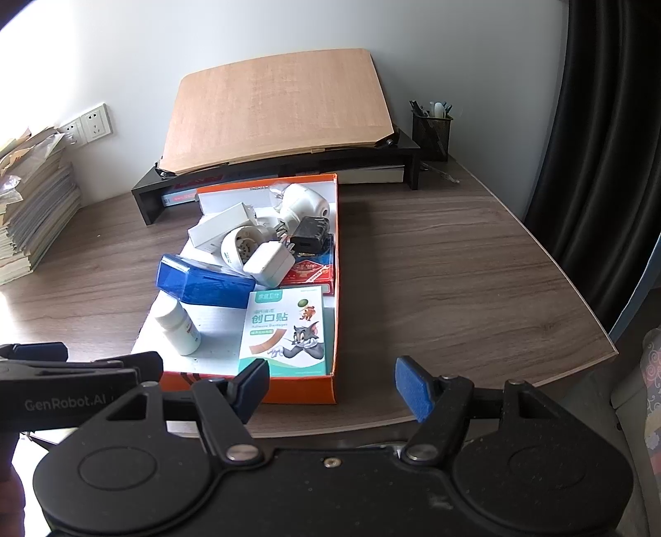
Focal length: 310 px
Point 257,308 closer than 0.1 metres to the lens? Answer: No
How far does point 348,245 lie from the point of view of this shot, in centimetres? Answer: 38.9 centimetres
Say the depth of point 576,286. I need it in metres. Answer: 0.621 metres
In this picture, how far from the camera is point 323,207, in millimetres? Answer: 387 millimetres
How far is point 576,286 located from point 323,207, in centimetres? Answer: 69.7 centimetres
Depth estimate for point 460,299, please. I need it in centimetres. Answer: 31.1 centimetres
